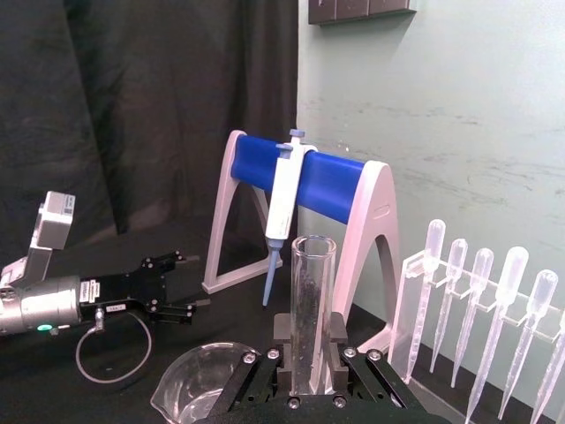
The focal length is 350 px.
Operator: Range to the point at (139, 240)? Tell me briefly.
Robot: Close to 80.4 cm.
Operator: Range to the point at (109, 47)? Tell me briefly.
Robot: Close to 69.2 cm.
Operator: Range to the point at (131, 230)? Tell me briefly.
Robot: Close to 85.4 cm.
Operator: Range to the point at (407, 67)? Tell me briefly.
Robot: Close to 70.9 cm.
